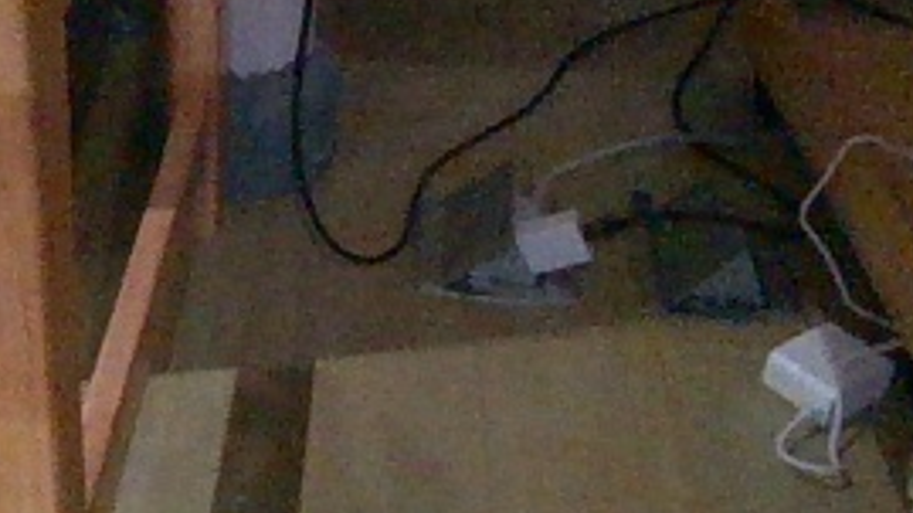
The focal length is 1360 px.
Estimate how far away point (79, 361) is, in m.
0.49
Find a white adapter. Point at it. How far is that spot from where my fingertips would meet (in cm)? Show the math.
Where the fingertips would meet: at (375, 440), depth ≈ 10.2 cm
White adapter: at (819, 372), depth ≈ 90.5 cm
Forward = object depth − fingertip depth = 90.5 − 10.2 = 80.3 cm
Right of the fingertips ≈ 36.9 cm
Down from the fingertips ≈ 12.4 cm
Total distance = √(forward² + right² + down²) = √(80.3² + 36.9² + 12.4²) = 89.2 cm
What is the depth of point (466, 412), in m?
0.89
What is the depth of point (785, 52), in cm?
115.9
